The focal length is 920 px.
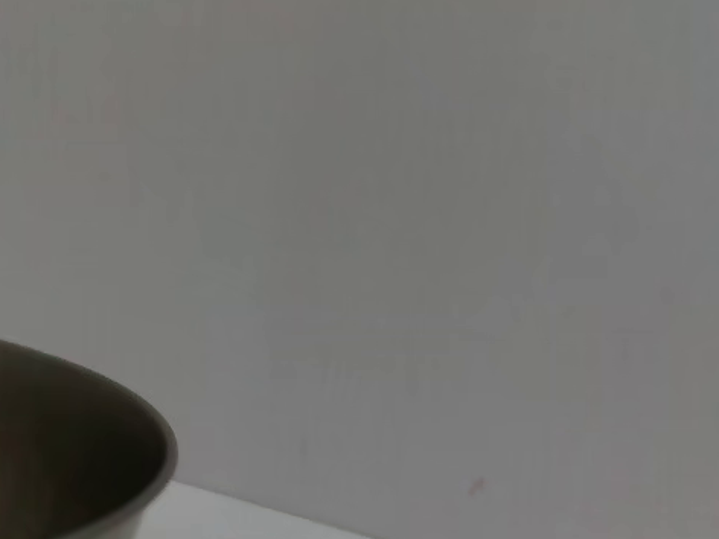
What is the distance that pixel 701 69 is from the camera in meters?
0.373

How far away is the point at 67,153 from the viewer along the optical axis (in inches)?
18.43

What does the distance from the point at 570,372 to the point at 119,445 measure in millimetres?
207

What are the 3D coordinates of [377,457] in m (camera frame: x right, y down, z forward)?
(0.008, 0.089, 0.435)

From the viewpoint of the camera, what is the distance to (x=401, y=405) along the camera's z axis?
1.406 feet

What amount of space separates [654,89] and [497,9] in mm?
74

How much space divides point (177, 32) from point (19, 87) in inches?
3.63

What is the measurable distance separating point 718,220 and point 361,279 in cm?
15.6

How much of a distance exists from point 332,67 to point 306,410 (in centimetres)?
16.2

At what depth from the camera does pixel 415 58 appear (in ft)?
1.338

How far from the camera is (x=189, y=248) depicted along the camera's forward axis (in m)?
0.453

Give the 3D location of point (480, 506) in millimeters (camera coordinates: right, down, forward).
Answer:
(56, 109, 422)

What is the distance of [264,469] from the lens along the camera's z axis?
17.85 inches

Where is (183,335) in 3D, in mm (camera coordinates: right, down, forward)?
(-87, 33, 460)

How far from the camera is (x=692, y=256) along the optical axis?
1.254 feet

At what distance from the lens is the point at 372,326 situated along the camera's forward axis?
16.88 inches

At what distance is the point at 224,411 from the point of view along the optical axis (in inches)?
17.99

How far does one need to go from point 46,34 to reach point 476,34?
0.705ft
